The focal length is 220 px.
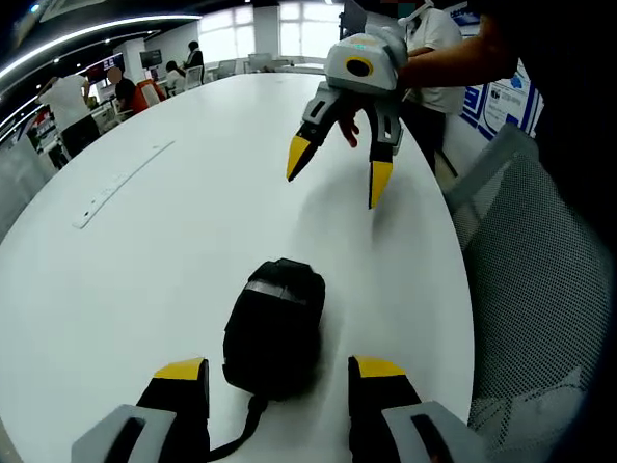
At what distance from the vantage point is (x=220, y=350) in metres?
0.155

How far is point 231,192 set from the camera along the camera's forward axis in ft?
0.970

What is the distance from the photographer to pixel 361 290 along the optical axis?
8.09 inches

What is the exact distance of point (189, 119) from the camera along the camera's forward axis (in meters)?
0.562

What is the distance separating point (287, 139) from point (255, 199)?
0.205 meters

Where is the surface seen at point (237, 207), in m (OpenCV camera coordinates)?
(-0.092, -0.033, 0.275)

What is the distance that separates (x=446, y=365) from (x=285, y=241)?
0.709 feet

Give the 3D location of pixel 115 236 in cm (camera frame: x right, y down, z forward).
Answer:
(-27.8, -0.2, 23.0)

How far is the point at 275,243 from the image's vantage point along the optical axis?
9.37 inches

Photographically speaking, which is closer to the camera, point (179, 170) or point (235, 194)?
point (235, 194)

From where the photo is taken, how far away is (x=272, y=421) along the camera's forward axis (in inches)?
4.69

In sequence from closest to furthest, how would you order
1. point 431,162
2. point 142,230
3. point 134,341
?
point 134,341
point 142,230
point 431,162

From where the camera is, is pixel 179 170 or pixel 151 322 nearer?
pixel 151 322

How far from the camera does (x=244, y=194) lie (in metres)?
0.293

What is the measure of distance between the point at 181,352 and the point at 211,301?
58 millimetres

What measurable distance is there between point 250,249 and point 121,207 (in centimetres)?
26.6

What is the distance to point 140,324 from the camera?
157 millimetres

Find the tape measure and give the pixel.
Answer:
[272, 325]
